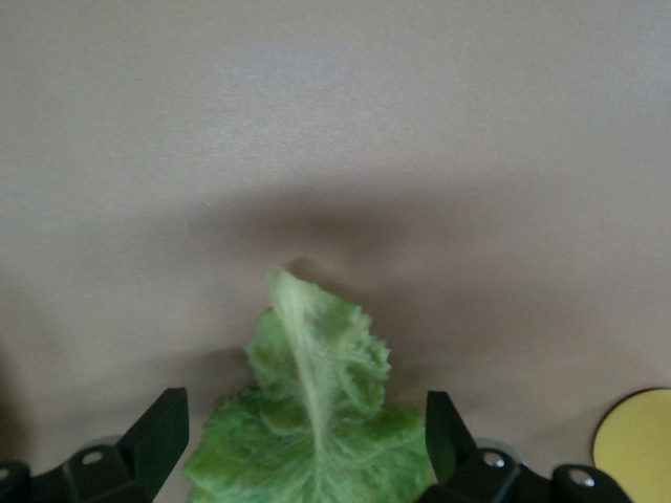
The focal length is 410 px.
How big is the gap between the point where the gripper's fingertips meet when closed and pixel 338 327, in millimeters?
31

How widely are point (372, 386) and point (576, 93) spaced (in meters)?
0.153

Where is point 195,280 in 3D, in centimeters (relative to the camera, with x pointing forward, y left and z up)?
(17.9, 6.3, -1.2)

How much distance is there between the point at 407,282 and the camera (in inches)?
7.26

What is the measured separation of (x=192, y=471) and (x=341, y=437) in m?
0.068

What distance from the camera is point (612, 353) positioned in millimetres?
196

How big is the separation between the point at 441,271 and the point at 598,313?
8.0 cm

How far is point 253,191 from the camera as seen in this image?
0.173 metres

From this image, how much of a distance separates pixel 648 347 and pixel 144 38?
267 mm

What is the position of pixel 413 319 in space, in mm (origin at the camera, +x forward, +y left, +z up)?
(188, -35, -31)

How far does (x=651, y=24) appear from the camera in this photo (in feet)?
0.552

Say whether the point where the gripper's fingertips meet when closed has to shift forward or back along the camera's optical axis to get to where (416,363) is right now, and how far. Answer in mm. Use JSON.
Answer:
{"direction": "forward", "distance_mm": 28}

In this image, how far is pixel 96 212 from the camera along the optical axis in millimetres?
172

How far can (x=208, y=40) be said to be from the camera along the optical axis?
16.1 cm

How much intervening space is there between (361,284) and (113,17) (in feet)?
0.485

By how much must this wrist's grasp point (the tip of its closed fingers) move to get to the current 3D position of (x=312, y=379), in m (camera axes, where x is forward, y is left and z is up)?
(0.004, 0.000, 0.007)

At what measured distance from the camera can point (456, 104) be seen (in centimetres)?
17.0

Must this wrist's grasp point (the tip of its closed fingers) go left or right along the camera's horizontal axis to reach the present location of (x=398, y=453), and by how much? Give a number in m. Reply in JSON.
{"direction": "right", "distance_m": 0.041}

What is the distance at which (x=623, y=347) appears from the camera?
19.6 centimetres

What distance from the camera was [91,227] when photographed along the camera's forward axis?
173mm

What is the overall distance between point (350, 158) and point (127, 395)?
150 mm

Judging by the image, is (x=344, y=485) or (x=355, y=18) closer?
(x=355, y=18)

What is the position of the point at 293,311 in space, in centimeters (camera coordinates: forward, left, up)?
(15.4, 1.7, -2.2)

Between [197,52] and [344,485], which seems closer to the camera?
[197,52]
